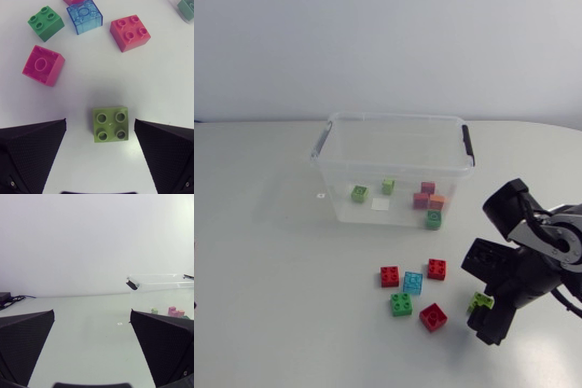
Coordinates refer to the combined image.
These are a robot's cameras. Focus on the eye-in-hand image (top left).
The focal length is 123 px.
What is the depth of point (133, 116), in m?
0.125
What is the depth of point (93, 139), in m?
0.123
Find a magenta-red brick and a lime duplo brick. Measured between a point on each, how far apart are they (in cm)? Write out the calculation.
Magenta-red brick: at (43, 64), depth ~ 10.8 cm
Lime duplo brick: at (110, 123), depth ~ 10.6 cm
Gap across the image ~ 8.4 cm
Depth gap = 10.8 - 10.6 = 0.2 cm
Total distance = sqrt(gap across the image**2 + depth gap**2) = sqrt(8.4**2 + 0.2**2) = 8.4 cm
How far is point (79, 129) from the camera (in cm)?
12.3
